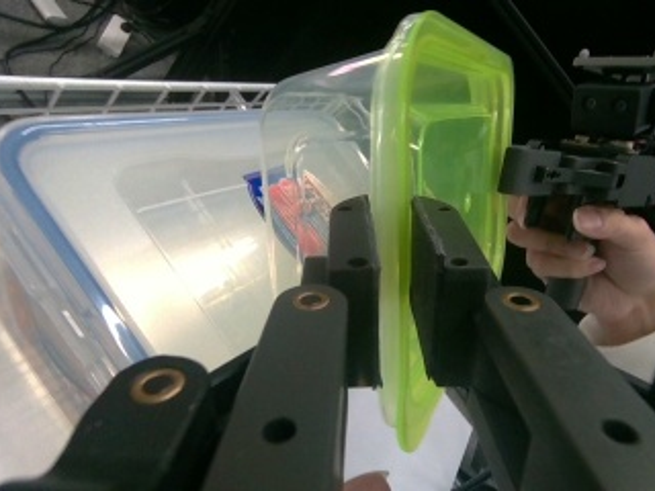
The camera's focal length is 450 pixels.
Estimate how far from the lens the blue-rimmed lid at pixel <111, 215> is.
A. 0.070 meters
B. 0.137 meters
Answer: B
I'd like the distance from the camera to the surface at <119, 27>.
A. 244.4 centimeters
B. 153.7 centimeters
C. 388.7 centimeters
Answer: B
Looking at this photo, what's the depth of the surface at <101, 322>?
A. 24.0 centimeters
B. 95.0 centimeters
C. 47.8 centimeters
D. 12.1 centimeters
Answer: D
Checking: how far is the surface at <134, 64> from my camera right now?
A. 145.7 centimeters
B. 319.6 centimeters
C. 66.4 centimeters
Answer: A
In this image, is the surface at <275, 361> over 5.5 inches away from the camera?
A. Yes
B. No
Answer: B
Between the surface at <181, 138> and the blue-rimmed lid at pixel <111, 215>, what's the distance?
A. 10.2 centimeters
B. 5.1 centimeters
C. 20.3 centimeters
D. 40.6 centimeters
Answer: B
